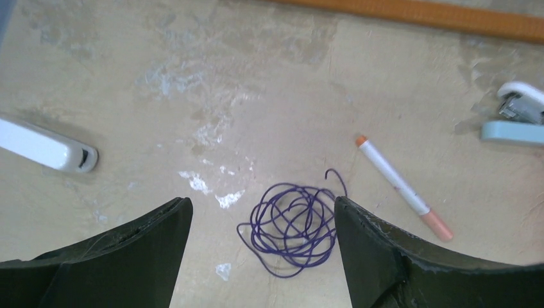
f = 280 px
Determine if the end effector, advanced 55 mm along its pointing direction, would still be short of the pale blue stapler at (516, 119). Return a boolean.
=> true
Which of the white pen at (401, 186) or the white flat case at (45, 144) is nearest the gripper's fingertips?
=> My pick is the white pen.
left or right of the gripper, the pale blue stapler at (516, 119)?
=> Right, judging by the image.
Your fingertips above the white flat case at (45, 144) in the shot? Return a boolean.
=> False.
